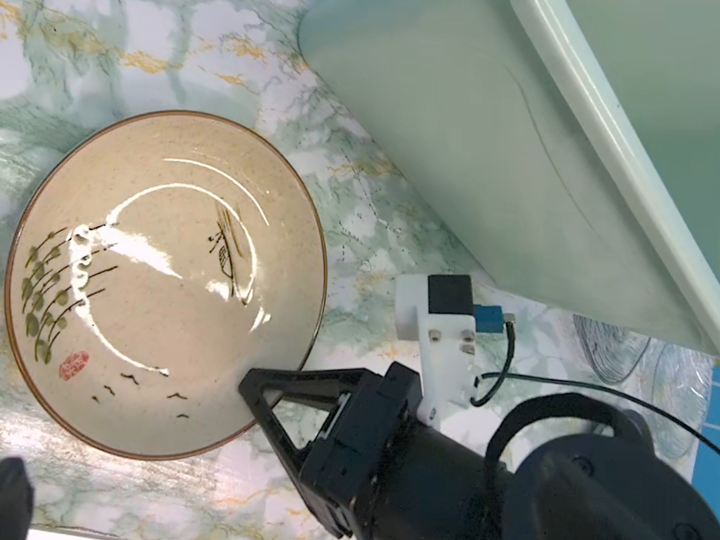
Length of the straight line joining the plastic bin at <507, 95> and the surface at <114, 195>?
210 mm
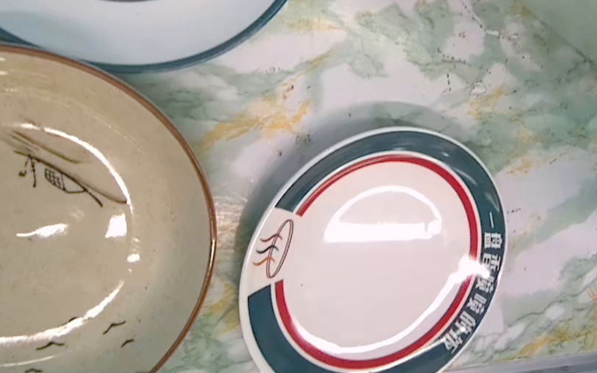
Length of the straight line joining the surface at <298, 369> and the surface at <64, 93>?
207 mm
